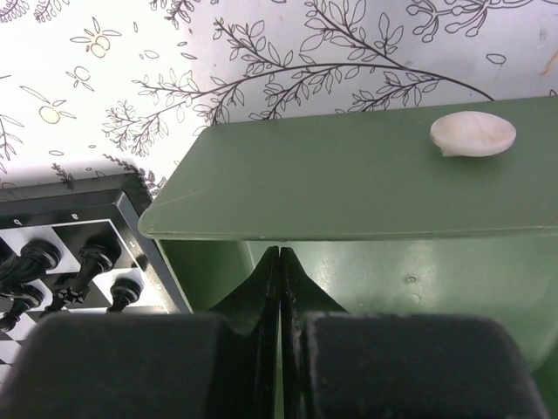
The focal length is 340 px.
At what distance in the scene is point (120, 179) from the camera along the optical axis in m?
0.15

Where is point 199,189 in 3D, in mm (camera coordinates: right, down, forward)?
(-25, -7, 101)

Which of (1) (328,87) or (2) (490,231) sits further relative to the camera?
(1) (328,87)

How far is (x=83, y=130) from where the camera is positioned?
0.481ft

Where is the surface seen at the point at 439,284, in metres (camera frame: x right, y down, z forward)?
(0.085, 0.038, 0.184)

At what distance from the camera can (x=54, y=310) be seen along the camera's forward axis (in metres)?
0.18

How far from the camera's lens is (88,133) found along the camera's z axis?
0.484ft

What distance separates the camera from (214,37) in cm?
11.9

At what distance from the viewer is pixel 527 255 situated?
0.17 meters

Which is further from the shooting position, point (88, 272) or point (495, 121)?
point (88, 272)

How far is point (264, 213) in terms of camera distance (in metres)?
0.09

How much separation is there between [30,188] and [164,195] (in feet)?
0.35

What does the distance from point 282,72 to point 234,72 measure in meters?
0.02

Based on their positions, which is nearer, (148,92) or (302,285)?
(302,285)

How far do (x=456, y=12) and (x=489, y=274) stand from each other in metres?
0.13

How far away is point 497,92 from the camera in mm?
122

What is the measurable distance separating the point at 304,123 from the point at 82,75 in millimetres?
89

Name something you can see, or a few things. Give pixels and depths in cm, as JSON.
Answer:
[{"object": "green tray", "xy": [349, 188], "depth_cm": 9.3}, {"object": "board", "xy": [130, 196], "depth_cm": 15.2}, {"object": "pale rounded chip", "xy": [472, 136], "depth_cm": 8.9}]
